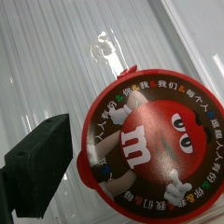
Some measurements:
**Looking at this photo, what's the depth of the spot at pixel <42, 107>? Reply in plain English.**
It's about 17.1 cm away.

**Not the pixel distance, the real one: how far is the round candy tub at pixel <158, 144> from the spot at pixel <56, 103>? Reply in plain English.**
That's roughly 11.5 cm.

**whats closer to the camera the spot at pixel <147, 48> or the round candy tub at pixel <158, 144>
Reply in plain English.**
The round candy tub at pixel <158, 144> sits closer.

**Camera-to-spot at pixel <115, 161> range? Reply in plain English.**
Roughly 7.8 cm.

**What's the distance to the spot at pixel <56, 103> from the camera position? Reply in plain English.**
About 17.1 cm from the camera.

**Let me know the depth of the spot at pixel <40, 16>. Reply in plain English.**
That's 19.4 cm.

